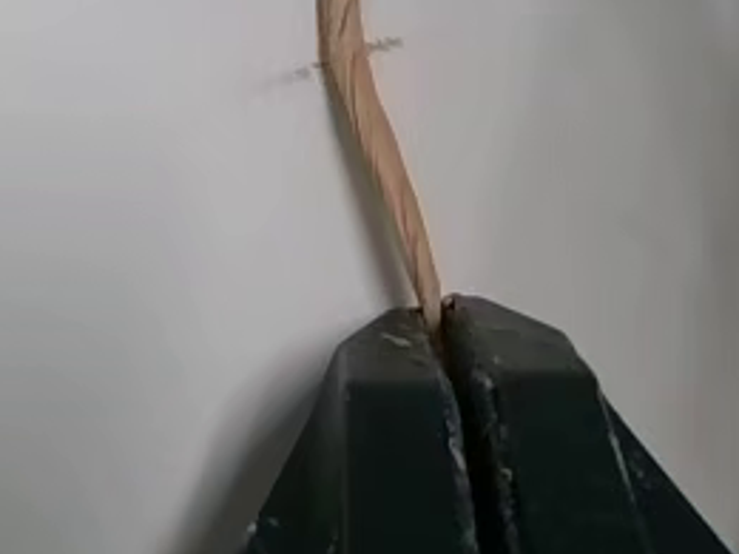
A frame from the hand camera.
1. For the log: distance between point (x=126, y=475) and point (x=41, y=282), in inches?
about 0.7 in
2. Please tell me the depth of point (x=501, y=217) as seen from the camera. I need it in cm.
about 11.5 cm
